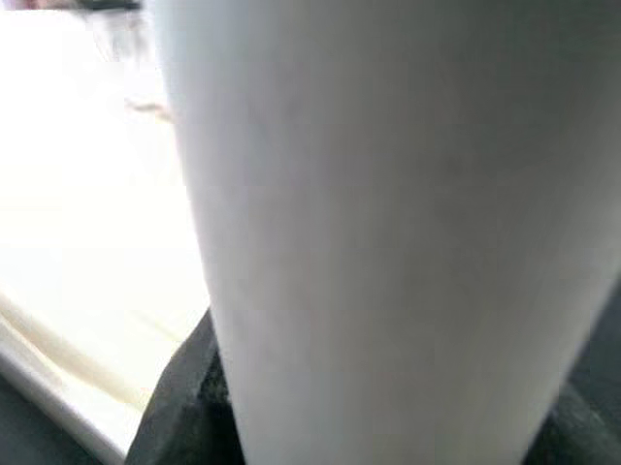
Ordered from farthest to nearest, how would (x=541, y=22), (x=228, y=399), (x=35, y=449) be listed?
(x=35, y=449) → (x=228, y=399) → (x=541, y=22)

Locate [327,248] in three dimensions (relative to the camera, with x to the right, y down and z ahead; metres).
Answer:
(0.002, 0.003, 0.048)

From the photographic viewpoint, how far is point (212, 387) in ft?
0.197

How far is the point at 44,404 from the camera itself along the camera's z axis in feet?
0.574

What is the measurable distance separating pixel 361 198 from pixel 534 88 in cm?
2.1

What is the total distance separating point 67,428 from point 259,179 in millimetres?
179

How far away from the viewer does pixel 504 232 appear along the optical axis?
4.5cm

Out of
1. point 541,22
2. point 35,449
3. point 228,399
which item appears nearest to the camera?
point 541,22

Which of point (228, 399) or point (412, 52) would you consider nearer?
point (412, 52)

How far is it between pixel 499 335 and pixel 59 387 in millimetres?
200

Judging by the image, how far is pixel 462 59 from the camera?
39 millimetres

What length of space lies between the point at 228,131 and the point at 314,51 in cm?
1.4

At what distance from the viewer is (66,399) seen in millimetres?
176

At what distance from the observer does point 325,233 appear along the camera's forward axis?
0.047 m

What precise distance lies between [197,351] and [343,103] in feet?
0.151

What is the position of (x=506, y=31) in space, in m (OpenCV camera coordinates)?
(0.019, -0.019, 0.038)

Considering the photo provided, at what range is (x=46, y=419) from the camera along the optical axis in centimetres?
17.0

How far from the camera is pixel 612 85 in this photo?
0.130 feet

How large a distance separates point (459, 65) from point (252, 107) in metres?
0.022

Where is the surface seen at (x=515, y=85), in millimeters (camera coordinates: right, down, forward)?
(21, -14, 39)

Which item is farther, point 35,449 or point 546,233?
point 35,449

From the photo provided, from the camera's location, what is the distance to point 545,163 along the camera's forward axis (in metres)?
0.042
